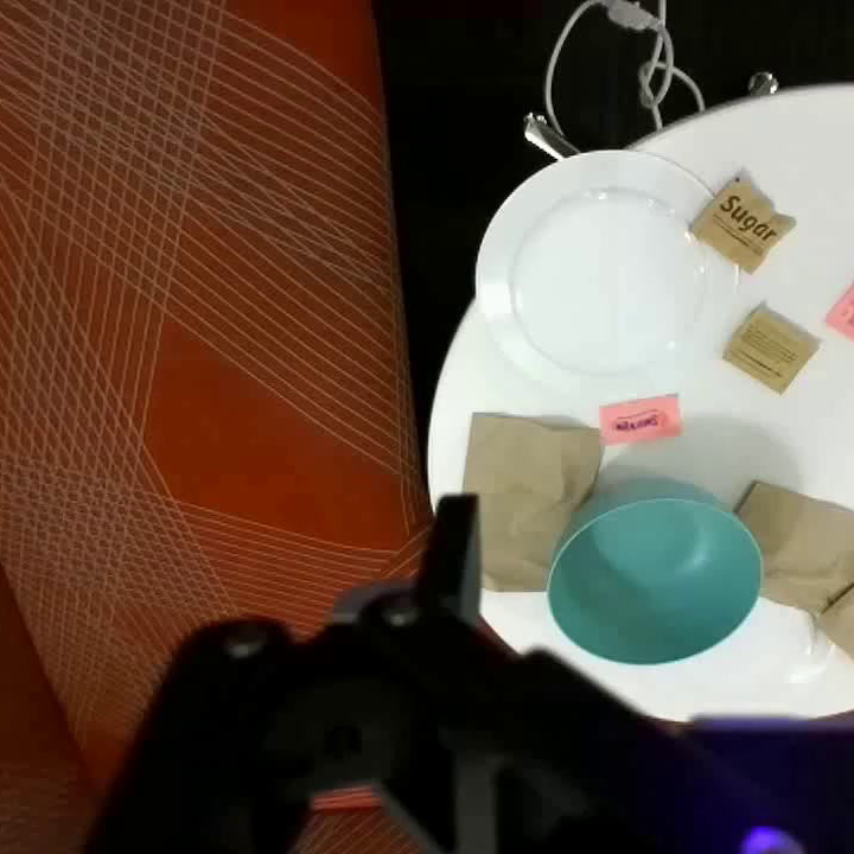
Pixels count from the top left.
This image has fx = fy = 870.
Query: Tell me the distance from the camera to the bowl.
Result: around 0.75 meters
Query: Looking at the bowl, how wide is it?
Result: around 0.16 meters
